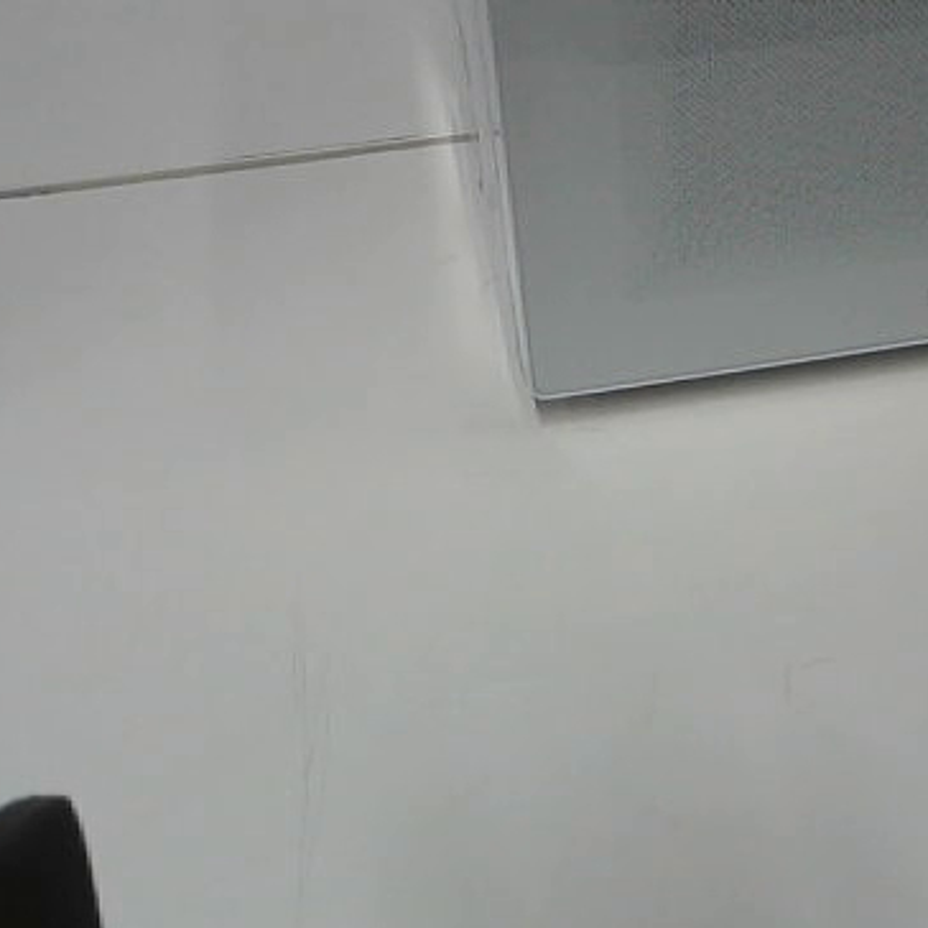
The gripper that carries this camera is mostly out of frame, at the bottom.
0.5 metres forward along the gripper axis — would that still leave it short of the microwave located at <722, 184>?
No
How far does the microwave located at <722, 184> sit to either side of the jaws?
47 millimetres right, roughly.
